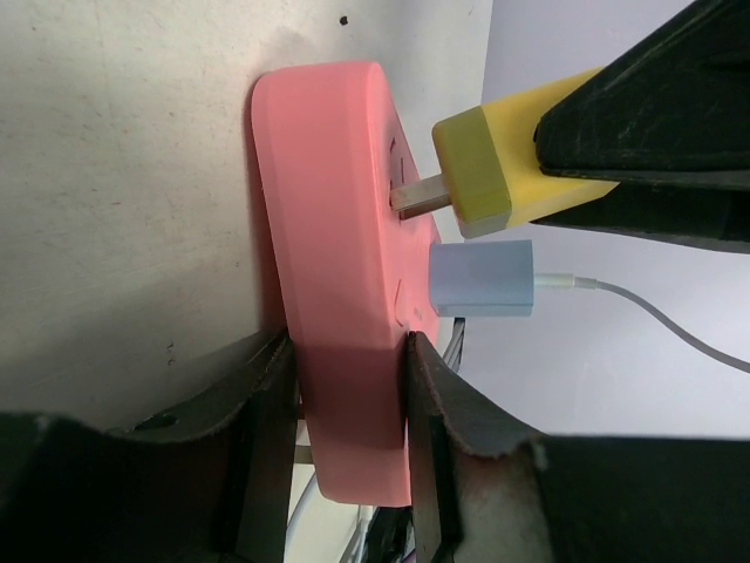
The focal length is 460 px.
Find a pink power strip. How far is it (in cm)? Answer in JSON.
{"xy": [333, 233], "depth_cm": 11.4}
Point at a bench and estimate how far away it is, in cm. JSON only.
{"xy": [117, 176], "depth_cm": 8.3}
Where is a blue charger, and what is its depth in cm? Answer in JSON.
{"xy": [481, 278], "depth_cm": 18.4}
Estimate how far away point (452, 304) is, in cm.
19.2
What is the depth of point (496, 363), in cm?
66.0
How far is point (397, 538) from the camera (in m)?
0.360
